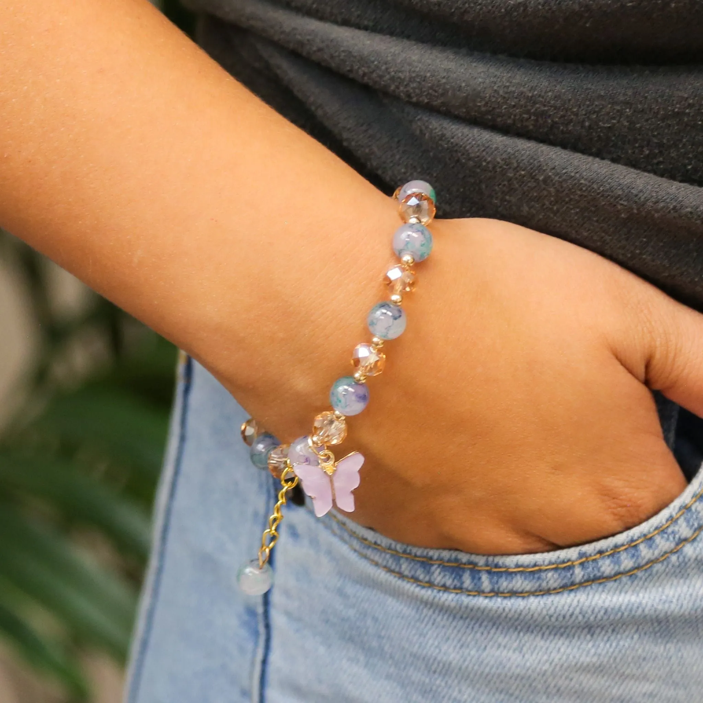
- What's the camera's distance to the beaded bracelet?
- 0.205 m
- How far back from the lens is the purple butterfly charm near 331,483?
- 0.212 m
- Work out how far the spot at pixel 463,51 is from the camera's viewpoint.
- 0.219 m
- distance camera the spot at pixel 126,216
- 0.202 m
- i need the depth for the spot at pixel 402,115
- 0.223 m
